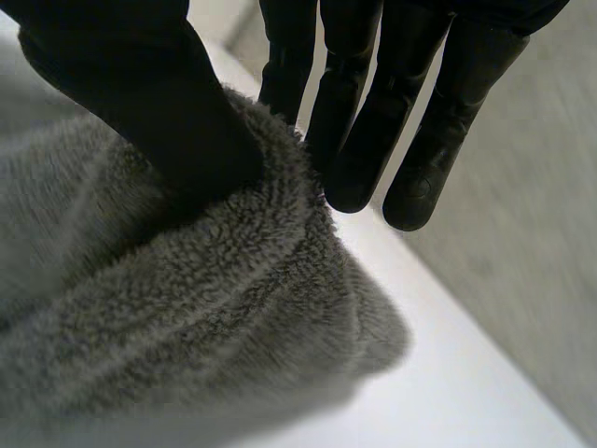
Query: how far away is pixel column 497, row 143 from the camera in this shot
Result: 0.596m
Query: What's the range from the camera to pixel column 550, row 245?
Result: 0.556m
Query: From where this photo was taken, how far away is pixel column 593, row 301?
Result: 0.527m
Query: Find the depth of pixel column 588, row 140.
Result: 0.531m
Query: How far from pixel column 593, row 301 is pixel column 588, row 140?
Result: 0.235m
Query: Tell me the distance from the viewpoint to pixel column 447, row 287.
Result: 0.637m
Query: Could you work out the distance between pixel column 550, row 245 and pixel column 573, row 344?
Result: 0.150m
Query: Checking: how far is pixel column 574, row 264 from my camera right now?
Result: 0.540m
